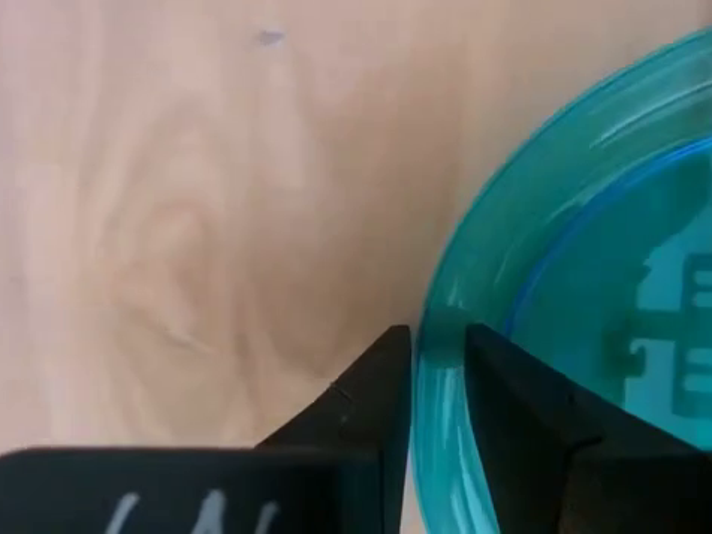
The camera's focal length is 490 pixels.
[request] What offset, measured in the gripper's frame, separates the fingertips from the teal plate at (x=657, y=249)? Roughly is fine.
[reply] 5cm to the right, 2cm up and 1cm forward.
